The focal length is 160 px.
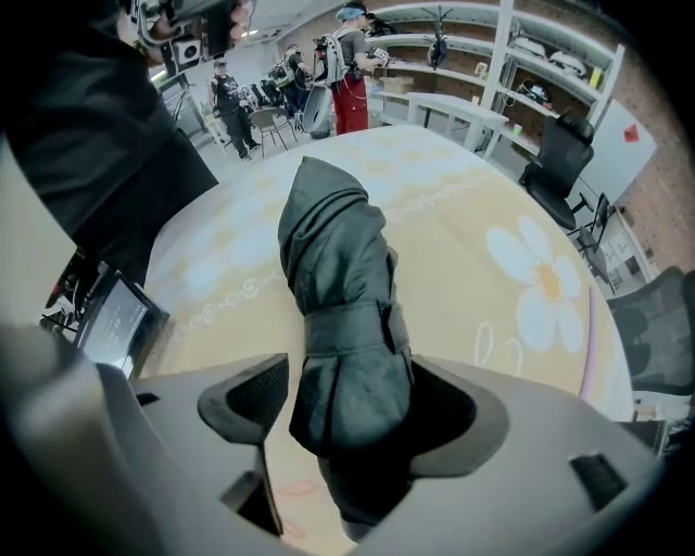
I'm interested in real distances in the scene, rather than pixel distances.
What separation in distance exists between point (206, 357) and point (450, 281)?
0.224 meters

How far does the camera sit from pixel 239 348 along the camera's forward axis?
115 mm

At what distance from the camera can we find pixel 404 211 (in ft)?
0.533

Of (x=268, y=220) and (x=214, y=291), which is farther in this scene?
(x=268, y=220)

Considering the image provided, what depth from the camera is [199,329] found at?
0.123 meters

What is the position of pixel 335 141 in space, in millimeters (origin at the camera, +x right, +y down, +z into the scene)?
(-20, -252, 255)

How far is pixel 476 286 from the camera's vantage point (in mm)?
121

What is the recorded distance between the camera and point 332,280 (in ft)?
0.317

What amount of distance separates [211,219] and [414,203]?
27.5 cm

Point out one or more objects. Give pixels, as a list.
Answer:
- umbrella (341,292)

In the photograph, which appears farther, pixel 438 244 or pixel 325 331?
pixel 438 244

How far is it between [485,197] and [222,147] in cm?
499.4

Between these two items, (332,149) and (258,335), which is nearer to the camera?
(258,335)

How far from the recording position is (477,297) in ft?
0.382

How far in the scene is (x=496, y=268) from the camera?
12.5cm

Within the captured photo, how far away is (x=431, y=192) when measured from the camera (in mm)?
173

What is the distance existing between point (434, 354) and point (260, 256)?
17.5 cm

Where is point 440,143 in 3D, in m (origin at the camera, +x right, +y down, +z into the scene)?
(0.180, -0.254, 0.236)
